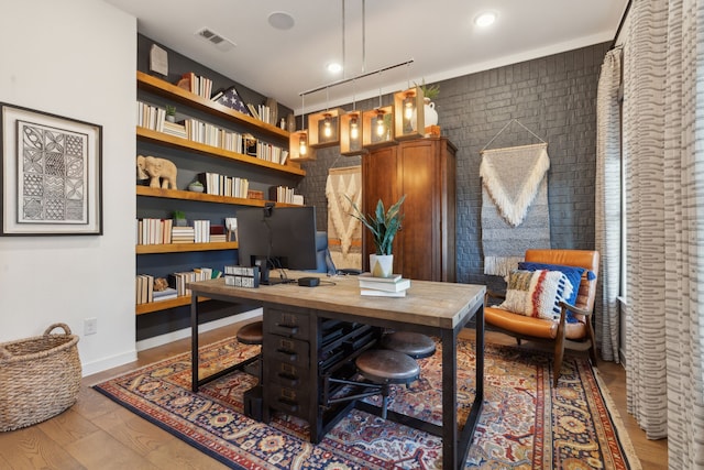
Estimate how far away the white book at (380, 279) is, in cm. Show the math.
Opposite edges: (357, 276), (401, 279)
Real size: about 23.0 cm
Size in pixels = sqrt((401 - 357)^2 + (279 - 276)^2) = 44 px
Focal length: about 320 px
Depth = focal length * real size / size in pixels = 320 * 23.0 / 44 = 167.3 cm
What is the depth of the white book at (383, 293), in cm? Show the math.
Opposite edges: (360, 292), (406, 294)
Real size: about 24.2 cm
Size in pixels = sqrt((406 - 360)^2 + (294 - 292)^2) = 46 px
Depth = focal length * real size / size in pixels = 320 * 24.2 / 46 = 168.3 cm
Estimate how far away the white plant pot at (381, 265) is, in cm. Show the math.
Opposite edges: (381, 255), (381, 278)
Real size: about 12.2 cm
Size in pixels = 278 - 255 = 23 px
Depth = focal length * real size / size in pixels = 320 * 12.2 / 23 = 169.7 cm
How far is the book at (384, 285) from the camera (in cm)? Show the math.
Opposite edges: (359, 286), (410, 284)
Real size: about 27.0 cm
Size in pixels = sqrt((410 - 359)^2 + (286 - 284)^2) = 51 px
Depth = focal length * real size / size in pixels = 320 * 27.0 / 51 = 169.4 cm
